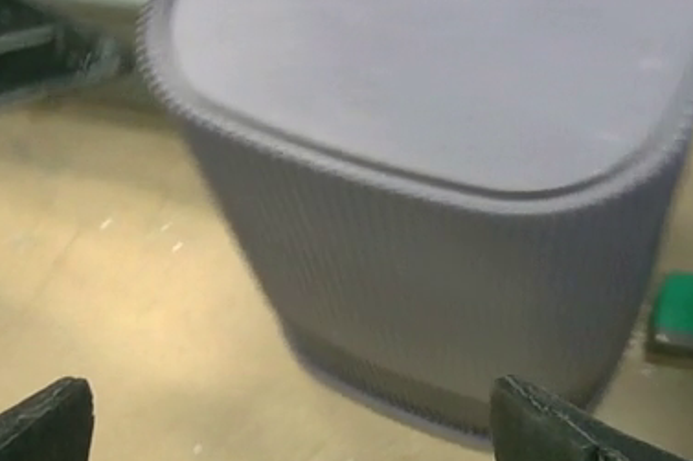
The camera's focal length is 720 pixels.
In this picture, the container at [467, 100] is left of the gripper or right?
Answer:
right
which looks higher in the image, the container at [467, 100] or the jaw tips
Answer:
the container at [467, 100]
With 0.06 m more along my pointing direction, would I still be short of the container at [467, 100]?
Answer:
yes
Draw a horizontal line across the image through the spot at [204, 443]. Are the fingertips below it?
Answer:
no
